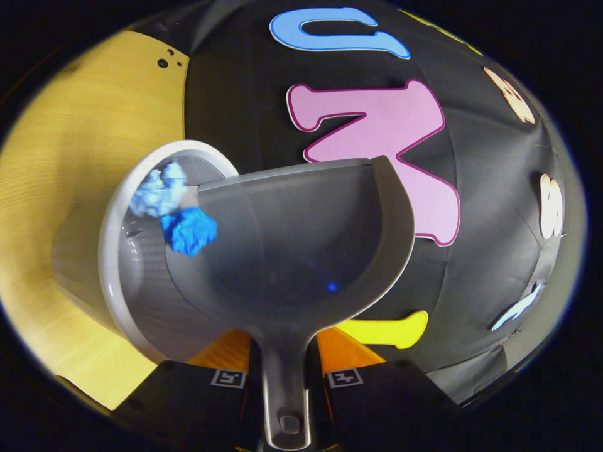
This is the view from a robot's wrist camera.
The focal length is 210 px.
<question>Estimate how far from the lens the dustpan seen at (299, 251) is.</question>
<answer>15.4 cm.</answer>
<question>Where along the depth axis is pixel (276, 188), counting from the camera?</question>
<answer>16.7 cm.</answer>
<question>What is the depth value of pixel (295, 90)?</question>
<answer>32.6 cm.</answer>
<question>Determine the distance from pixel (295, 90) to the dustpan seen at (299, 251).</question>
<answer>38.0 cm.</answer>
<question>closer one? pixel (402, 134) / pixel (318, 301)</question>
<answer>Pixel (318, 301).</answer>
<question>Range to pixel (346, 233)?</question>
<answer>15.5 cm.</answer>
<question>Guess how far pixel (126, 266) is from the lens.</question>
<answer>17.1 cm.</answer>
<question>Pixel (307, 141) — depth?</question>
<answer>36.1 cm.</answer>
